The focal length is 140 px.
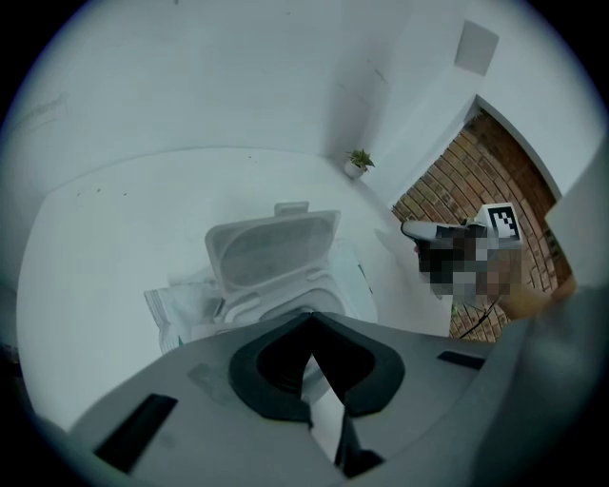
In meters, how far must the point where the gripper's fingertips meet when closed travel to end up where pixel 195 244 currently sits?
0.13

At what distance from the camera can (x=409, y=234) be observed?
0.662 feet

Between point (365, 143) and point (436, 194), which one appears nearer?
point (365, 143)

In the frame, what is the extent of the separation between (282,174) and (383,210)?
0.30m

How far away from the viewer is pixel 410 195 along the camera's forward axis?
0.71 m

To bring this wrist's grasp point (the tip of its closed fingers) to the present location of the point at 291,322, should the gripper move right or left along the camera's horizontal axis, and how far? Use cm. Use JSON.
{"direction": "left", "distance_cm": 1.8}

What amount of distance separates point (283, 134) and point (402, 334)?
39.0 centimetres

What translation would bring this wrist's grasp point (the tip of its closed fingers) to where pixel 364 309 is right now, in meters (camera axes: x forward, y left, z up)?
(0.062, -0.069, -0.035)

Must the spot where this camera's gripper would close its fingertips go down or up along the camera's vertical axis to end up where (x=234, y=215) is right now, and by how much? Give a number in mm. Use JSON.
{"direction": "up", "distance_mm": 88}

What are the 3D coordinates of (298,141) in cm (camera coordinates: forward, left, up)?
(32.1, 2.0, 26.1)

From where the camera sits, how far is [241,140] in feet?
0.80

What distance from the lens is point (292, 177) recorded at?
0.27 m

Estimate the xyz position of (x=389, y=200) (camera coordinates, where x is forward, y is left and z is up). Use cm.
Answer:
(72.6, -47.0, 24.3)

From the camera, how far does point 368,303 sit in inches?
7.10

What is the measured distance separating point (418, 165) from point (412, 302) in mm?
652

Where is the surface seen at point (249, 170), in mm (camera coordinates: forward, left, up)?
(226, 99, 127)

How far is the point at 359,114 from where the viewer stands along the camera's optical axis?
1.068 feet

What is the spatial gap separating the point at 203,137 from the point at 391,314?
43.8 centimetres

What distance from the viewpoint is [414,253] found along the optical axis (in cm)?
33.4

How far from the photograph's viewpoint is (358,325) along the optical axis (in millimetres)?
82

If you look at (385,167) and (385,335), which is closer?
(385,335)

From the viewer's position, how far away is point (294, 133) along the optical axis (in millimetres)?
296

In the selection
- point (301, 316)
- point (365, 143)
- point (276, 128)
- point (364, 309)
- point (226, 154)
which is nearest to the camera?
point (301, 316)

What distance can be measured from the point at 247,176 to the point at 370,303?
10.73 inches

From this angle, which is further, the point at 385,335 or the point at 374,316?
the point at 374,316

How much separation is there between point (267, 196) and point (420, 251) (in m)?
0.27

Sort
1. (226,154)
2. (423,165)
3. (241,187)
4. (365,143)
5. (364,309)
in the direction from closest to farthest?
(364,309) → (241,187) → (226,154) → (365,143) → (423,165)
